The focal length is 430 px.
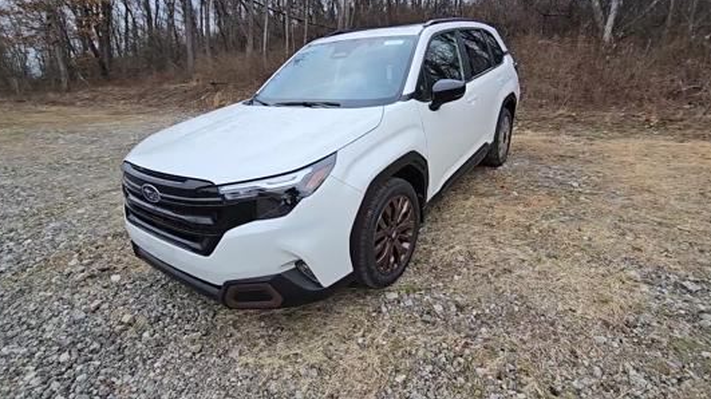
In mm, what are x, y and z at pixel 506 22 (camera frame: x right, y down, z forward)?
(4622, -5409, 12886)

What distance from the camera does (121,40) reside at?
24427 millimetres

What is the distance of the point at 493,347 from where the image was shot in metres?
2.33

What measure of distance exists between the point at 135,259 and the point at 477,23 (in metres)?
4.02

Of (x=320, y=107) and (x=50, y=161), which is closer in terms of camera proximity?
(x=320, y=107)

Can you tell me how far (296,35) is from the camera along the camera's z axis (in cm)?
1848

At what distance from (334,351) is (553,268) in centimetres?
166

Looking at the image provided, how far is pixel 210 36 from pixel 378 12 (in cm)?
1060

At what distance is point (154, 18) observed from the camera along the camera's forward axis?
25.1 metres

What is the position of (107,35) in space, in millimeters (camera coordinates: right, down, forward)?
(-12685, -8429, 22283)

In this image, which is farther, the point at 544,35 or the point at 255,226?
the point at 544,35

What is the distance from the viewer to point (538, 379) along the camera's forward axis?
212cm

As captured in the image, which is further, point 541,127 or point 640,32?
point 640,32

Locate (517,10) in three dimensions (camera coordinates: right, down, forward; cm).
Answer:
(493, -575, 1282)

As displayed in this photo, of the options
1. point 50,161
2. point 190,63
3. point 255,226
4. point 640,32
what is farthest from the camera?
point 190,63

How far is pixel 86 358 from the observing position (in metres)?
2.48

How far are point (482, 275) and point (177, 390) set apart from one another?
1.98m

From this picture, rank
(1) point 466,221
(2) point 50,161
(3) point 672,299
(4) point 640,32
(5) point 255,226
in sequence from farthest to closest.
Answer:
(4) point 640,32, (2) point 50,161, (1) point 466,221, (3) point 672,299, (5) point 255,226

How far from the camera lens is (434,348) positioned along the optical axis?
2348 mm

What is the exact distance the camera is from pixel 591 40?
1073 centimetres

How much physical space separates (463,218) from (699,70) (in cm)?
831

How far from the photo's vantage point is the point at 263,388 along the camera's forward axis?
7.22 feet

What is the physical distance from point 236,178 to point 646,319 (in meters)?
2.43
